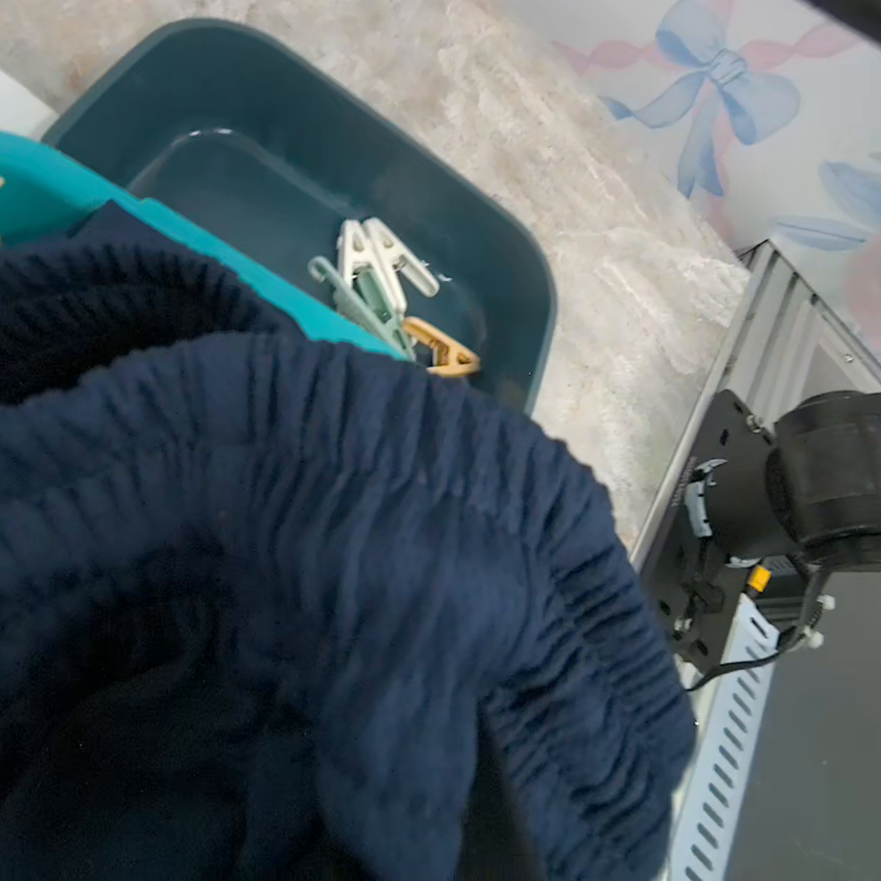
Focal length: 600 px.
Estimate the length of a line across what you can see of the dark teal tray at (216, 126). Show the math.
Physical size: about 24.7 cm
Edge pixels: (115, 66), (553, 316)
Size in pixels = sqrt((553 - 115)^2 + (316 - 66)^2) = 504 px
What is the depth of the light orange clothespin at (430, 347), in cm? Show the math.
Physical size: about 4.2 cm
Edge pixels: (408, 333), (469, 373)
Size in pixels = sqrt((469 - 408)^2 + (373 - 333)^2) = 73 px
Distance from the camera = focal length * physical size / size in pixels = 600 * 4.2 / 73 = 34.5 cm
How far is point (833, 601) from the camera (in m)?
0.461
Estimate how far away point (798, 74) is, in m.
0.516
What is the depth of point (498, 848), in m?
0.060
